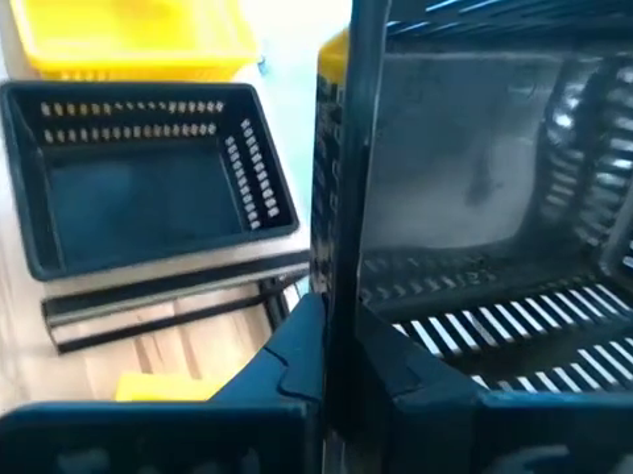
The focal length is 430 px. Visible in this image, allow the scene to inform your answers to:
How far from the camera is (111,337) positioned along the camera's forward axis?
1.266 ft

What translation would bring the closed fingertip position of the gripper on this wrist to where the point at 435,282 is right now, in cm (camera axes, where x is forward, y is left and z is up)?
(9.2, -5.2, -0.3)

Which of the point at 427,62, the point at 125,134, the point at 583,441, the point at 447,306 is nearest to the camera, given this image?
the point at 583,441

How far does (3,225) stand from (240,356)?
0.849ft

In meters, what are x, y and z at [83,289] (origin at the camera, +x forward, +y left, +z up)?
(0.230, 0.130, -0.029)

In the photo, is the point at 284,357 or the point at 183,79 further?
the point at 183,79

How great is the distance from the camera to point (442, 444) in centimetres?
4.7

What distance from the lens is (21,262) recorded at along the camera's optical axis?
0.37 m

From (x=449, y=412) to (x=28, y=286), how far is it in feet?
1.38

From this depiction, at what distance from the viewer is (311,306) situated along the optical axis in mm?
95

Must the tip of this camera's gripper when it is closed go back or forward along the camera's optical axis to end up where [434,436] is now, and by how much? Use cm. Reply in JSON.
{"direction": "back", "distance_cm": 6.1}

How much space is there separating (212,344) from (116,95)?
0.865 feet

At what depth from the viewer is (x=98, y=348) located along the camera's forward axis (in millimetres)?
377

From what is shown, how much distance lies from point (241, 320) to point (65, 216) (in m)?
0.23

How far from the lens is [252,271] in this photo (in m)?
0.29

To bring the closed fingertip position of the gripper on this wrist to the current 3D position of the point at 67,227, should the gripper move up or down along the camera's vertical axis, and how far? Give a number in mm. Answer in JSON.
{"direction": "up", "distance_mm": 25}

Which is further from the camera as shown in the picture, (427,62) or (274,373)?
(427,62)

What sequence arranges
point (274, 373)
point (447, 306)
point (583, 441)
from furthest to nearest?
1. point (447, 306)
2. point (274, 373)
3. point (583, 441)

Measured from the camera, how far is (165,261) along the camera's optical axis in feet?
0.85

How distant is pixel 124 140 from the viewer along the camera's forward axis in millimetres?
297

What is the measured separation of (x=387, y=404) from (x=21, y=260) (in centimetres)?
41.6

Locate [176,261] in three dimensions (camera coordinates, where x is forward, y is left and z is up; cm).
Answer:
(26.2, 8.8, -1.5)

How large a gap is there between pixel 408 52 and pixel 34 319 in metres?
0.38

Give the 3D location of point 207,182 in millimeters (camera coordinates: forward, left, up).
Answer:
(324, 84, 42)

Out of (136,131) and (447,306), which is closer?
(447,306)

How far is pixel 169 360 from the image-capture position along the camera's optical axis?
0.41 m

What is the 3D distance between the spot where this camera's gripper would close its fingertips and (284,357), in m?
0.04
